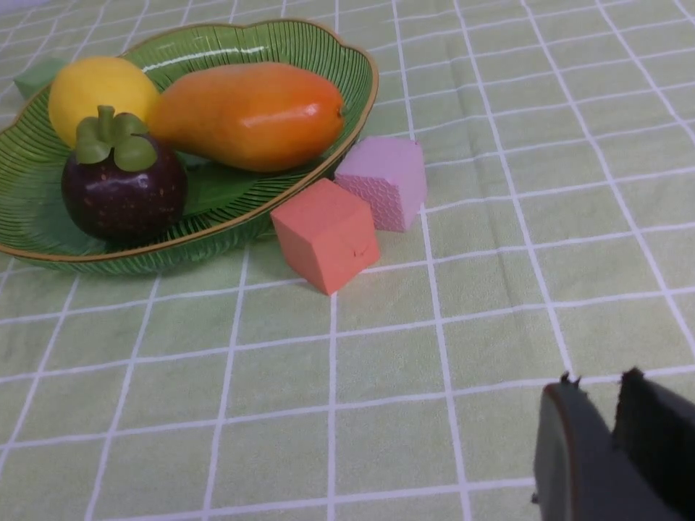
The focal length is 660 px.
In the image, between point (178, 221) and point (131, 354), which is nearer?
point (131, 354)

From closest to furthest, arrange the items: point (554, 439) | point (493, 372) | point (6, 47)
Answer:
point (554, 439), point (493, 372), point (6, 47)

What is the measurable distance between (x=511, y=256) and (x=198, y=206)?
7.35 inches

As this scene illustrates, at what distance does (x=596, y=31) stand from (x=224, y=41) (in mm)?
255

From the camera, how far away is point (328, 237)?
0.971 ft

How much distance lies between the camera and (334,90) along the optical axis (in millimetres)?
366

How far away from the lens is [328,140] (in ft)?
1.201

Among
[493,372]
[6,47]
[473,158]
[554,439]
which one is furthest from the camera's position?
[6,47]

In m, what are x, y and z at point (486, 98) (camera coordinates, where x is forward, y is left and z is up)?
(0.415, -0.087, 0.101)

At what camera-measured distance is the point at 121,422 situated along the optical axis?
283mm

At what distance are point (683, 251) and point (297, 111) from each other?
199mm

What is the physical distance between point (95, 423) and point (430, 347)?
0.149m

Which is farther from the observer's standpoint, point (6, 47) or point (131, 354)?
point (6, 47)

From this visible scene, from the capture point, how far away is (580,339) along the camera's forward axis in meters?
0.269

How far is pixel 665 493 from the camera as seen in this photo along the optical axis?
9.0cm

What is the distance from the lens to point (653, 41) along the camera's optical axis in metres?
0.424

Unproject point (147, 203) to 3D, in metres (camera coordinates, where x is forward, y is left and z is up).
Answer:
(0.341, 0.104, 0.030)

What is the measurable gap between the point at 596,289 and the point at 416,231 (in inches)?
3.61

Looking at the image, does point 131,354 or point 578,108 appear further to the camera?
point 578,108

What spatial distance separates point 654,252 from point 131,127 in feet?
0.854

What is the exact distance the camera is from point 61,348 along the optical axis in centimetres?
32.4

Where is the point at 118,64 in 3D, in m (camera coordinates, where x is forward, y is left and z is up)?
(0.397, 0.138, 0.118)

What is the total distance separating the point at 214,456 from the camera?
261mm
